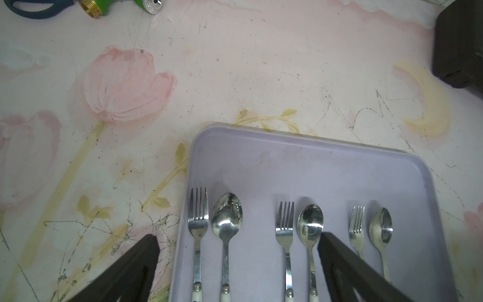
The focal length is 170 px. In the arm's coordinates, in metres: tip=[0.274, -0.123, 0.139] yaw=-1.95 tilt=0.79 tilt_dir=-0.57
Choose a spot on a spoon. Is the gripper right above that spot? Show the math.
Spoon: pixel (227, 219)
Spot straight below the gripper: (221, 223)
Gap right in the image ≈ 0.006 m
Gap up in the image ≈ 0.004 m
Image right, in the arm's axes = (cos(yaw), sin(yaw)) = (cos(-1.95), sin(-1.95)) = (-0.370, -0.929)
Image up, in the arm's axes = (-sin(yaw), cos(yaw)) = (0.929, -0.370)
Move = gap right × image right + gap up × image up = 0.006 × (-0.370, -0.929) + 0.004 × (0.929, -0.370) = (0.001, -0.007) m
New position = tip + move = (0.274, -0.123) + (0.001, -0.007) = (0.275, -0.130) m
Length of the move = √(0.001² + (-0.007)²) = 0.007 m
Lined up (within 0.02 m)? 0.007 < 0.02, so yes
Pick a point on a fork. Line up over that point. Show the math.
Fork: pixel (198, 206)
Spot straight below the gripper: (221, 223)
Gap right in the image ≈ -0.027 m
Gap up in the image ≈ 0.016 m
Image right, in the arm's axes = (cos(yaw), sin(yaw)) = (cos(-1.95), sin(-1.95)) = (-0.370, -0.929)
Image up, in the arm's axes = (-sin(yaw), cos(yaw)) = (0.929, -0.370)
Move = gap right × image right + gap up × image up = -0.027 × (-0.370, -0.929) + 0.016 × (0.929, -0.370) = (0.025, 0.019) m
New position = tip + move = (0.274, -0.123) + (0.025, 0.019) = (0.299, -0.104) m
Length of the move = √(0.025² + 0.019²) = 0.031 m
Lined up to begin with (within 0.02 m)? 0.031 ≥ 0.02, so no
